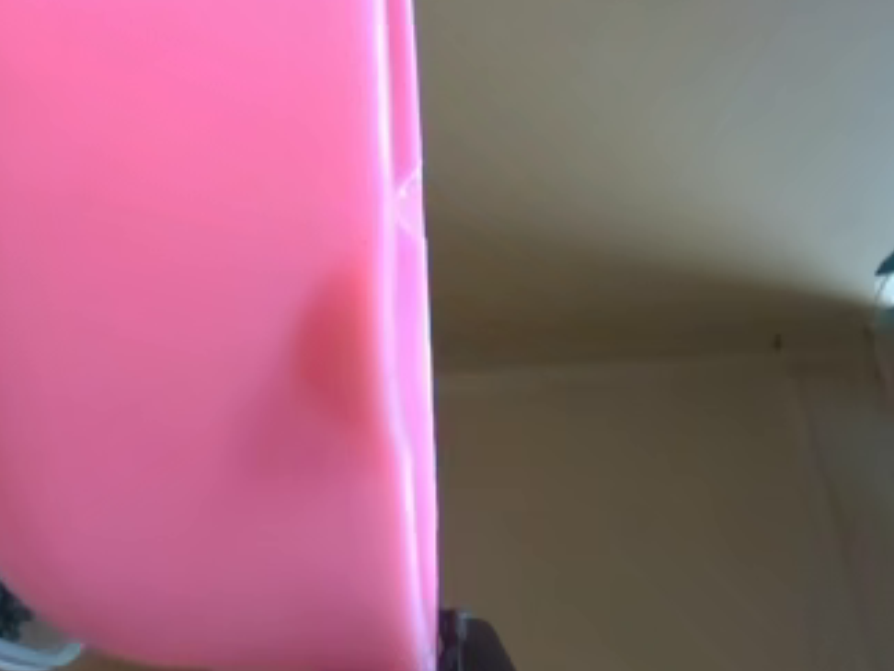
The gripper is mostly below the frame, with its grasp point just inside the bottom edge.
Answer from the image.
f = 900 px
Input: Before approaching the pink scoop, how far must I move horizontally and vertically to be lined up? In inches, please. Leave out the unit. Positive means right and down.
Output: -0.8, -2.2
